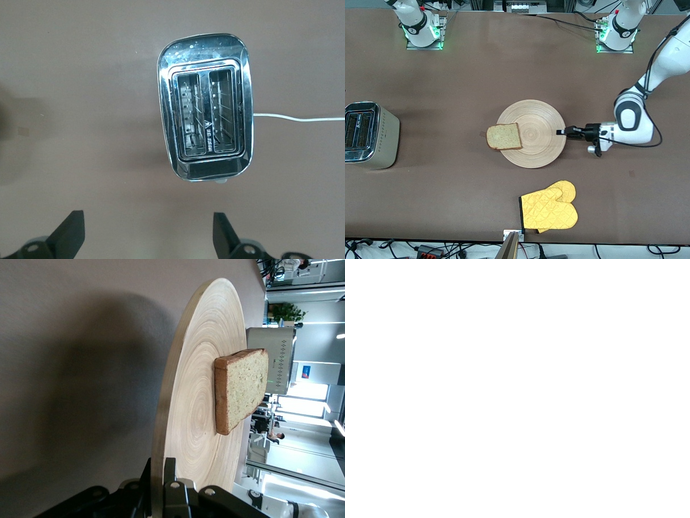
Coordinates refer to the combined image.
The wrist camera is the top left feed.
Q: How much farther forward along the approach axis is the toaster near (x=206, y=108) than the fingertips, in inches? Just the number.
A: 8.6
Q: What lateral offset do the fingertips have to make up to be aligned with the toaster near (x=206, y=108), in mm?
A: 83 to the right
